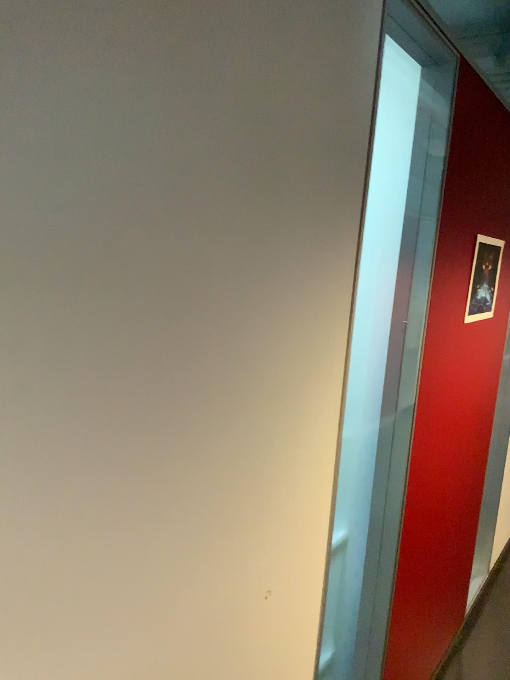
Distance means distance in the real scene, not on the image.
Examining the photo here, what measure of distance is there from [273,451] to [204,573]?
0.72ft

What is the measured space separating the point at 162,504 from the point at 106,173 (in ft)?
1.35

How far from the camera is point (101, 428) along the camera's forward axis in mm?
620

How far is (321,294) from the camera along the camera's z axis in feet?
3.30

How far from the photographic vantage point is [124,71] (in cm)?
58

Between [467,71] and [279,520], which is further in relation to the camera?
[467,71]

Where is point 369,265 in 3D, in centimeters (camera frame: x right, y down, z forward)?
(31, -18, 151)

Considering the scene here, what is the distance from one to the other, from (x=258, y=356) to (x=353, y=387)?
73cm

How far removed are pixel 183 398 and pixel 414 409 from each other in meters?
1.00

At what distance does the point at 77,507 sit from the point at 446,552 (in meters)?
1.90

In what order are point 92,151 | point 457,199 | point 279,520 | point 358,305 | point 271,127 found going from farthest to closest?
1. point 457,199
2. point 358,305
3. point 279,520
4. point 271,127
5. point 92,151

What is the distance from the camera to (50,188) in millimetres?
523

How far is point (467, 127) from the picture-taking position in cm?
157

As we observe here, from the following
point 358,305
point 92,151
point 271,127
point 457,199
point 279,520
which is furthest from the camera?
point 457,199

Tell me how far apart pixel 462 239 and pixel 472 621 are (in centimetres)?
194

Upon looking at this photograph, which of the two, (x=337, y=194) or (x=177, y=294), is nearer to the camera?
(x=177, y=294)

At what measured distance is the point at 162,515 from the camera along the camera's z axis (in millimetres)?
727

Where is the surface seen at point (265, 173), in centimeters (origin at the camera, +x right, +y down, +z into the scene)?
(2, -23, 81)

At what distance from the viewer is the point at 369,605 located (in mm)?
1611

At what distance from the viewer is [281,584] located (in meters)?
1.03

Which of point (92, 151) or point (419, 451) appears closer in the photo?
point (92, 151)

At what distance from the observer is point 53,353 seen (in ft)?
1.82

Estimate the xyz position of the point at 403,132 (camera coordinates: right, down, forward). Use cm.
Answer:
(37, -50, 141)
